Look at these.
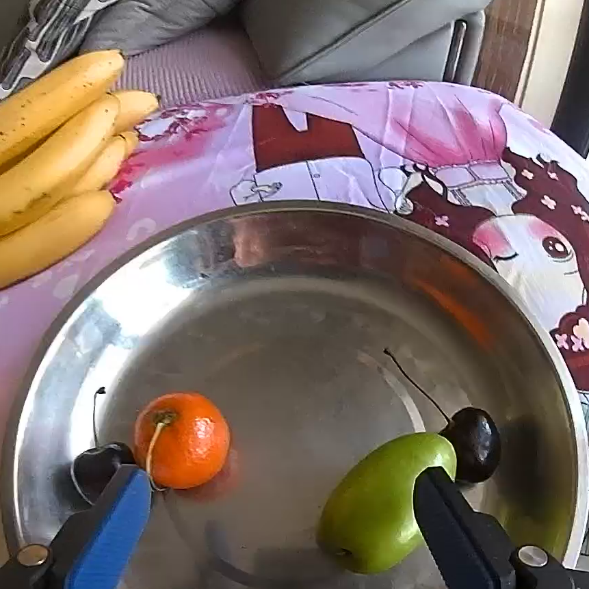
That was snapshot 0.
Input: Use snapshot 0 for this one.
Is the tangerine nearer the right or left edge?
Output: left
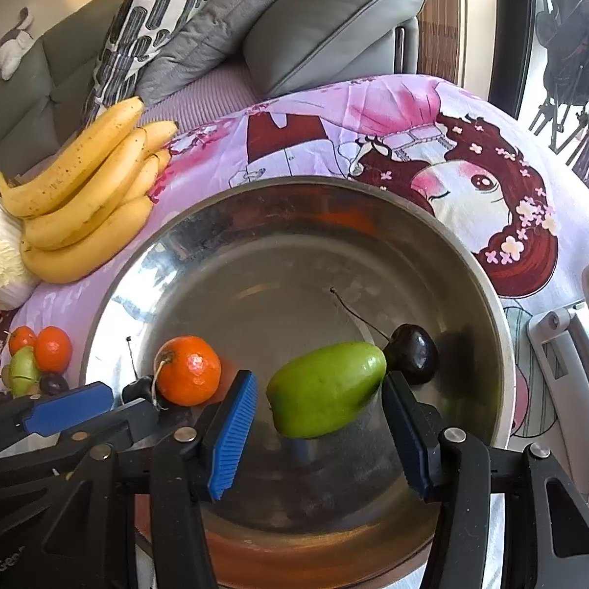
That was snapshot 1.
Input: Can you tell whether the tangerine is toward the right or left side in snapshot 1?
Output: left
